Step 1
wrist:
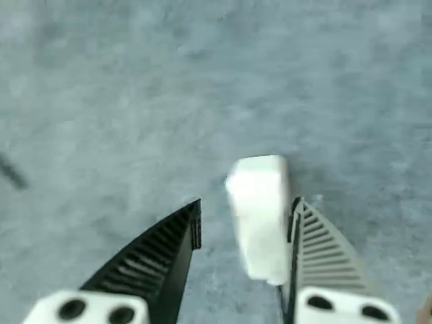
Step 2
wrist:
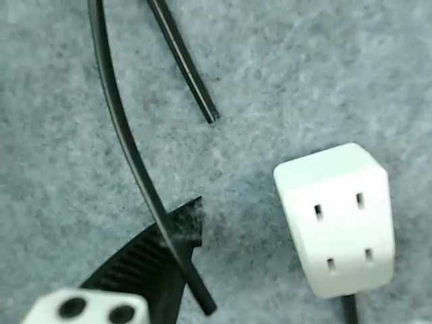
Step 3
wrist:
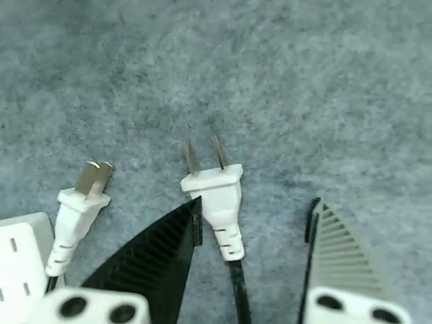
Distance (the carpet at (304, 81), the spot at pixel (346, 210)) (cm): 6.2
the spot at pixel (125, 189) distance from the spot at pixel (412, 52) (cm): 14.9
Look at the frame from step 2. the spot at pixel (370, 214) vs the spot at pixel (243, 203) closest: spot at pixel (370, 214)
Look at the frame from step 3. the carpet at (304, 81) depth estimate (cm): 13.7
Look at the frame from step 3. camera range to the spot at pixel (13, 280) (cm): 16.5
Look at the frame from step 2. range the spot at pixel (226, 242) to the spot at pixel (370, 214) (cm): 5.0
